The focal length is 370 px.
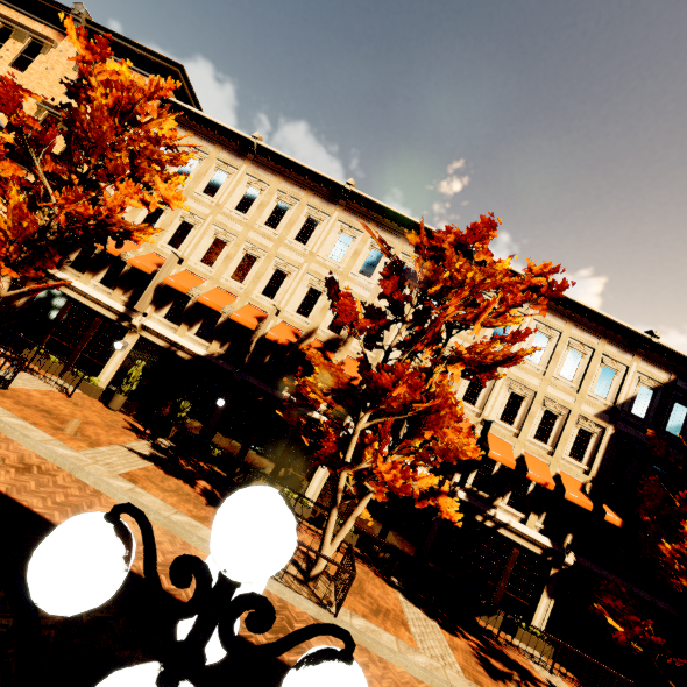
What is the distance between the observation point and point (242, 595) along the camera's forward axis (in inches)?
41.4

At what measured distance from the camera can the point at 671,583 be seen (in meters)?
10.0

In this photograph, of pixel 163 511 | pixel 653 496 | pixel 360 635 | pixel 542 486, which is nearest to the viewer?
pixel 360 635

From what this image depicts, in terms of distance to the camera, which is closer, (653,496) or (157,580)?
(157,580)

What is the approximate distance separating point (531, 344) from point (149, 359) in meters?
16.8

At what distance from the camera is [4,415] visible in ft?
31.3

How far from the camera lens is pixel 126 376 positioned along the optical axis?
1515 centimetres

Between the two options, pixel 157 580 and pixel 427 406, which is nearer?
pixel 157 580

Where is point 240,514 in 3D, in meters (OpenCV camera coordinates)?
(-0.28, 0.46, 1.01)

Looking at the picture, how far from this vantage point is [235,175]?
57.8 feet

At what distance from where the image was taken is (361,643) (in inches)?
331

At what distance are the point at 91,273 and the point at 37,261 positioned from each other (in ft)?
22.7

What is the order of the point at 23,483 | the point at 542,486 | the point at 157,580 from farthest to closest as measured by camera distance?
1. the point at 542,486
2. the point at 23,483
3. the point at 157,580

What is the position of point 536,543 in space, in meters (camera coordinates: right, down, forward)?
(7.66, 7.90, 14.94)

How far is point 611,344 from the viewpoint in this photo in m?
16.7

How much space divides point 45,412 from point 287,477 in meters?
8.57

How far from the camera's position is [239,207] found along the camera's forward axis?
17.5m

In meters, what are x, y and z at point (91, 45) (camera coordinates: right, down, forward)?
(-5.99, -7.09, 8.74)

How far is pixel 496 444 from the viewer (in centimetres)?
1539

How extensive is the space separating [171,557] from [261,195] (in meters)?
15.2

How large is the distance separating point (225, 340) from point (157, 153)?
7.70m

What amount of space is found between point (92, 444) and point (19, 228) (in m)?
6.21

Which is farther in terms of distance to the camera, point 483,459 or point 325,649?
point 483,459
